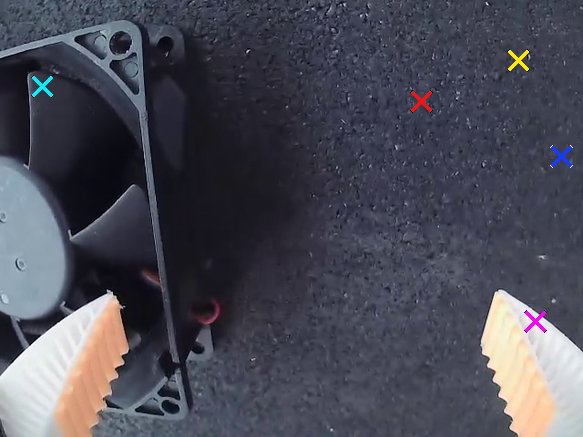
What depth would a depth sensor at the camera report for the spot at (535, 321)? The camera is 10.7 cm from the spot at (535, 321).
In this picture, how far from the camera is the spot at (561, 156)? Roughly 11.8 cm.
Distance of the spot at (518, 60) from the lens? 11.1 cm.
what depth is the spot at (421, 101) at 11.7 cm or so.
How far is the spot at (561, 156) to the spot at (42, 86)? Approximately 13.1 cm.
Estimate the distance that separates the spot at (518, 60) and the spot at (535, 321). Estimated: 6.6 cm.
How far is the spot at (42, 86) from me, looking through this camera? Roughly 9.2 cm.
